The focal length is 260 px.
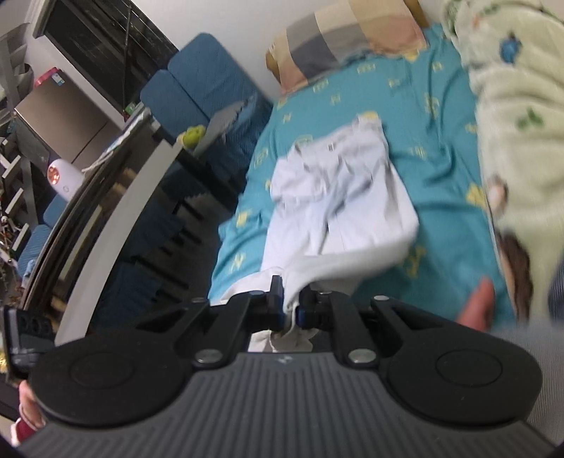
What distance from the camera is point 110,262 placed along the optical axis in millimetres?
717

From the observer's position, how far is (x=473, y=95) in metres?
0.467

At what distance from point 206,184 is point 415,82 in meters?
0.959

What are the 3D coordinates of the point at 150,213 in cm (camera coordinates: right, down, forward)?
(-79.8, -2.9, 139.5)

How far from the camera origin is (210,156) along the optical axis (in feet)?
4.433

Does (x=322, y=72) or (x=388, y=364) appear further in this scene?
(x=322, y=72)

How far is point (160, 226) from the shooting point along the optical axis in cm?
143.7

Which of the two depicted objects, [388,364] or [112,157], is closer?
[388,364]

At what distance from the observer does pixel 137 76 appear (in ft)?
5.221

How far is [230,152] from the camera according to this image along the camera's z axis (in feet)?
4.453

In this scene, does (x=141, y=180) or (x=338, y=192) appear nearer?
(x=338, y=192)

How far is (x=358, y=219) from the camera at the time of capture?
43.3cm

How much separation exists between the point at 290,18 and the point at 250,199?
1.079 m

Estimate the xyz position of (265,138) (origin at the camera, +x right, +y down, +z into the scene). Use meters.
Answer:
(-0.080, -0.308, 0.974)

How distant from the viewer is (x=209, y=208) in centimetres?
191.7

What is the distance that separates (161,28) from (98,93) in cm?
103.6

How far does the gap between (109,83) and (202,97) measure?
3.409ft

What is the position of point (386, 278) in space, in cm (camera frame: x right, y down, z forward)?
(14.8, 8.9, 36.3)

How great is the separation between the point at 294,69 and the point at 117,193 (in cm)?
91.8

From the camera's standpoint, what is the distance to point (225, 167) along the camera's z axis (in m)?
1.433

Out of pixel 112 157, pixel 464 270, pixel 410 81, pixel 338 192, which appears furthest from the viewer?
pixel 112 157

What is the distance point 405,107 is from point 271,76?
107.6 cm

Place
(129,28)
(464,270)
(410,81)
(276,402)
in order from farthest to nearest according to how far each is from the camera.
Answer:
(129,28)
(410,81)
(464,270)
(276,402)
